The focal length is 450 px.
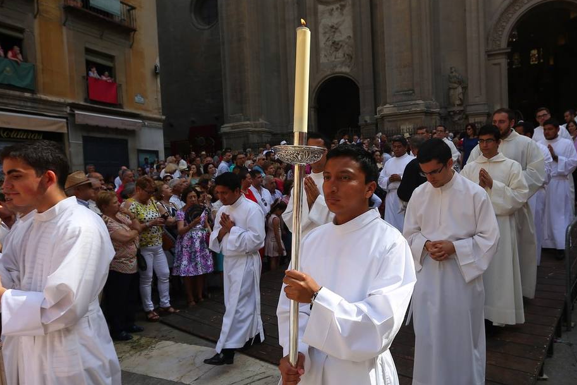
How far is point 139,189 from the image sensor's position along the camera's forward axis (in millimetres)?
6352

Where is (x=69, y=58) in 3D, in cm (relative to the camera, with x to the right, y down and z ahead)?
(-716, -442, 1597)

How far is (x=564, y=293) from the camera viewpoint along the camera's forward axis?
206 inches

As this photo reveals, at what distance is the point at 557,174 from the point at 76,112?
14589 millimetres

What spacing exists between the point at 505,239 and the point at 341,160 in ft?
10.8

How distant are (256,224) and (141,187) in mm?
2124

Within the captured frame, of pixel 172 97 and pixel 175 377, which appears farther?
pixel 172 97

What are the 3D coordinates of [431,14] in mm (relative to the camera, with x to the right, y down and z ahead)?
(5751, -7116, 17563)

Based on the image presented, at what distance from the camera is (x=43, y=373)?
2.48 metres

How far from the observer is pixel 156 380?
15.0 ft

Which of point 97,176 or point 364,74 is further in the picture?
point 364,74

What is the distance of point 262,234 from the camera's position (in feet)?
16.7

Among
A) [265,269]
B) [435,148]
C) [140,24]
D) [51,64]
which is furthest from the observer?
[140,24]

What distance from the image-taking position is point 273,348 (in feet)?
16.5

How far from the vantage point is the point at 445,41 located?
696 inches

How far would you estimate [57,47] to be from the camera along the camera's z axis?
15628mm

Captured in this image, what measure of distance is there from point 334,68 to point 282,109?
11.1 feet

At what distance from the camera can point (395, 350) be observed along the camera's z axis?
4491mm

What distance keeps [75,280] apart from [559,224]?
7.03 metres

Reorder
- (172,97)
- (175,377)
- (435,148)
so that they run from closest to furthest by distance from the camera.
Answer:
(435,148) → (175,377) → (172,97)

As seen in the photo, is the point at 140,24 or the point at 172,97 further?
the point at 172,97

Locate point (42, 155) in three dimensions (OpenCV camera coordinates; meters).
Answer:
(-1.31, -0.20, 2.59)

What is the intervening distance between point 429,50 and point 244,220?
590 inches
